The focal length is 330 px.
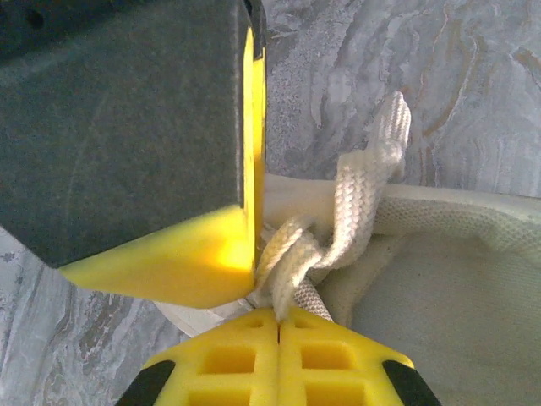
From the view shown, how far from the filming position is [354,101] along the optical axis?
0.621ft

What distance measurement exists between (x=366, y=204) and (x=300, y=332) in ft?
0.12

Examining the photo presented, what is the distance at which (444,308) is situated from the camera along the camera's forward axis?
129 millimetres

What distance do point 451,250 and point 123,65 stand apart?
0.415 feet

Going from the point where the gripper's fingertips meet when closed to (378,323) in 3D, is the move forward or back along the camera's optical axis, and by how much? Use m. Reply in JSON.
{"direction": "forward", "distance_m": 0.046}

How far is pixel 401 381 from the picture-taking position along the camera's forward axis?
5.7 centimetres

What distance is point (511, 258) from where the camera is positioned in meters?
0.12

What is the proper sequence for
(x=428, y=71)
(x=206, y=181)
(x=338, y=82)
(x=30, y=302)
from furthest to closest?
1. (x=30, y=302)
2. (x=338, y=82)
3. (x=428, y=71)
4. (x=206, y=181)

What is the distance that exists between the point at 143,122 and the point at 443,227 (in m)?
0.09

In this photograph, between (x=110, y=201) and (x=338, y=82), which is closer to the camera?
(x=110, y=201)

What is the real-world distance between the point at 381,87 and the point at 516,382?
0.476 feet

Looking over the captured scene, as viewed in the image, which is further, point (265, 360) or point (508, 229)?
point (508, 229)

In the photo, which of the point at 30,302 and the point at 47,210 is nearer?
the point at 47,210

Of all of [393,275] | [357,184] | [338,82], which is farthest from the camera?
[338,82]

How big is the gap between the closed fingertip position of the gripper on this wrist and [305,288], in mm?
14

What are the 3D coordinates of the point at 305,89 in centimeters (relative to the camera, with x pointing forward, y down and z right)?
(21.2, -7.3, 2.0)

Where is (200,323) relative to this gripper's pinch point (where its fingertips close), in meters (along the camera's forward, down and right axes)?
(0.070, 0.024, -0.038)

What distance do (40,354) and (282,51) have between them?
14.67 inches

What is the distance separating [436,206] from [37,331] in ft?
1.36

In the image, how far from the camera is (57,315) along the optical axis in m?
0.33

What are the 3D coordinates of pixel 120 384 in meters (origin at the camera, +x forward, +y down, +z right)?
(0.254, 0.140, -0.119)

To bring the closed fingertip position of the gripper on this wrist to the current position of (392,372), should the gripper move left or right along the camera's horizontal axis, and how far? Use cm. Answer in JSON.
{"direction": "right", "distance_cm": 2.0}

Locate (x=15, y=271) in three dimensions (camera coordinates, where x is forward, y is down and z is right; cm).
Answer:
(41.2, 8.6, -32.6)

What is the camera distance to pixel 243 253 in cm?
6.3

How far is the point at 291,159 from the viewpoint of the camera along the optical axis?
20.6 cm

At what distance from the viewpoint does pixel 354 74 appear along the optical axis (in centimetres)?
19.3

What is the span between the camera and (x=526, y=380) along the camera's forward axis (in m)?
0.12
